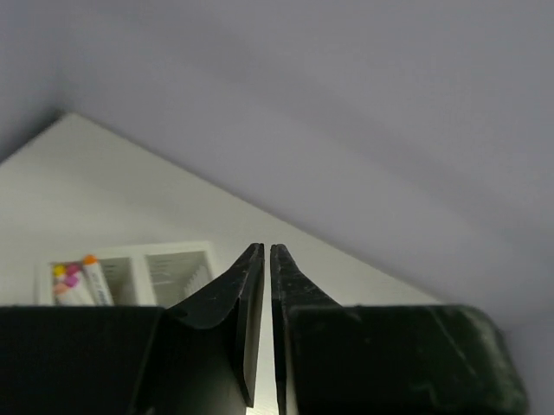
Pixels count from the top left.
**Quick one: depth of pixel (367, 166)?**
64cm

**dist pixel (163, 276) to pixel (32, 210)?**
23cm

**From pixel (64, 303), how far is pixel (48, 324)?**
36cm

